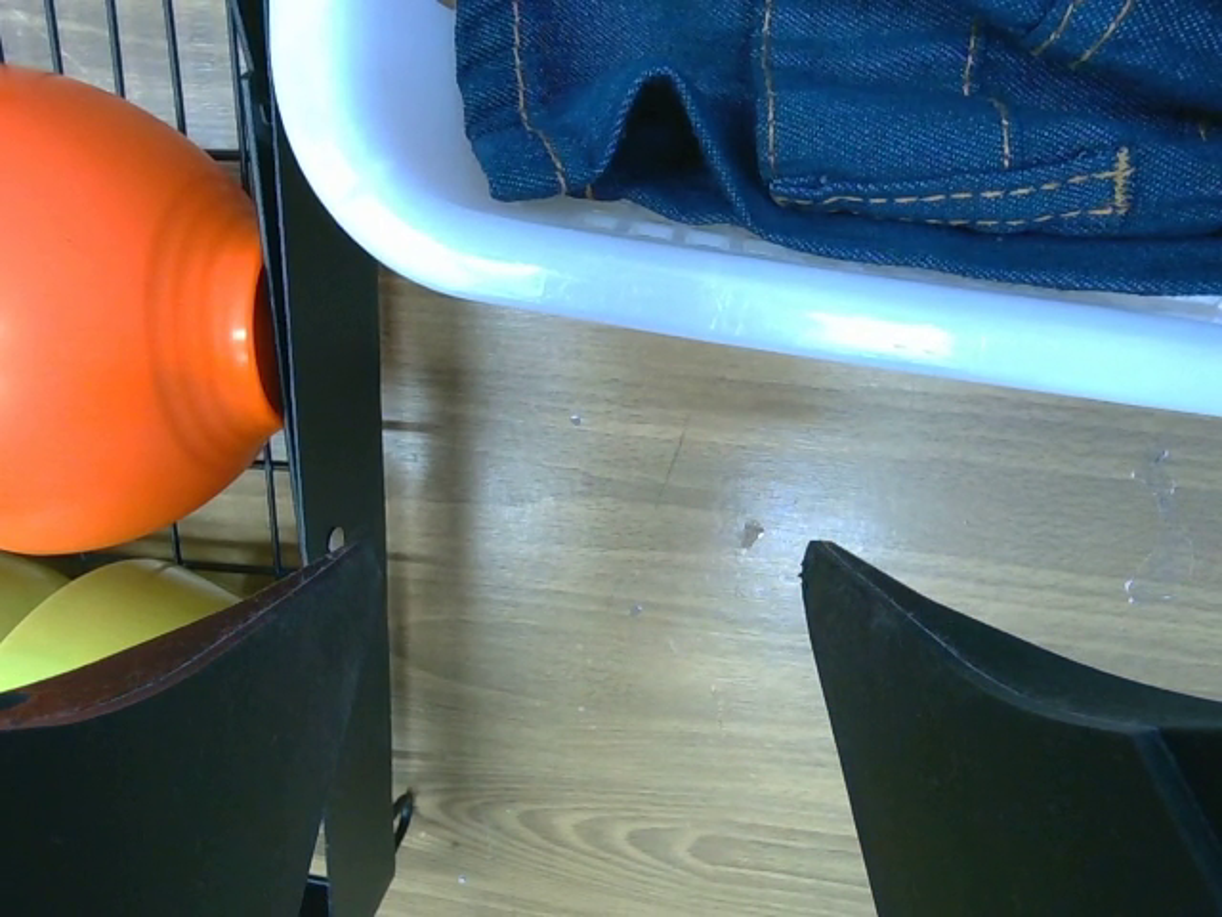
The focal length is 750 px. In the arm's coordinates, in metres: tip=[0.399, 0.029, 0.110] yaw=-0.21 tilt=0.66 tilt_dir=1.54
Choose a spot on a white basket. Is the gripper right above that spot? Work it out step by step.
White basket: pixel (371, 106)
Going straight down, the gripper lands at: (636, 457)
Error right in the image ≈ -0.033 m
Error up in the image ≈ 0.083 m
Image right, in the arm's axes = (cos(yaw), sin(yaw)) = (cos(-0.21), sin(-0.21)) = (0.978, -0.208)
Image up, in the arm's axes = (-sin(yaw), cos(yaw)) = (0.208, 0.978)
Move = error right × image right + error up × image up = -0.033 × (0.978, -0.208) + 0.083 × (0.208, 0.978) = (-0.015, 0.088) m
Target = tip + move = (0.399, 0.029) + (-0.015, 0.088) = (0.384, 0.117) m
Length of the move = √((-0.015)² + 0.088²) = 0.089 m
Lined up (within 0.02 m)? 0.089 ≥ 0.02, so no
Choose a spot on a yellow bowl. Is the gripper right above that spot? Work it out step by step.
Yellow bowl: pixel (125, 602)
Going straight down, the gripper lands at: (636, 457)
Error right in the image ≈ -0.132 m
Error up in the image ≈ -0.029 m
Image right, in the arm's axes = (cos(yaw), sin(yaw)) = (cos(-0.21), sin(-0.21)) = (0.978, -0.208)
Image up, in the arm's axes = (-sin(yaw), cos(yaw)) = (0.208, 0.978)
Move = error right × image right + error up × image up = -0.132 × (0.978, -0.208) + (-0.029) × (0.208, 0.978) = (-0.135, -0.001) m
Target = tip + move = (0.399, 0.029) + (-0.135, -0.001) = (0.264, 0.028) m
Length of the move = √((-0.135)² + (-0.001)²) = 0.135 m
Lined up (within 0.02 m)? 0.135 ≥ 0.02, so no
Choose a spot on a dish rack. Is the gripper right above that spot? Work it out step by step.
Dish rack: pixel (325, 463)
Going straight down, the gripper lands at: (636, 457)
Error right in the image ≈ -0.074 m
Error up in the image ≈ 0.010 m
Image right, in the arm's axes = (cos(yaw), sin(yaw)) = (cos(-0.21), sin(-0.21)) = (0.978, -0.208)
Image up, in the arm's axes = (-sin(yaw), cos(yaw)) = (0.208, 0.978)
Move = error right × image right + error up × image up = -0.074 × (0.978, -0.208) + 0.010 × (0.208, 0.978) = (-0.070, 0.025) m
Target = tip + move = (0.399, 0.029) + (-0.070, 0.025) = (0.329, 0.054) m
Length of the move = √((-0.070)² + 0.025²) = 0.074 m
Lined up (within 0.02 m)? 0.074 ≥ 0.02, so no
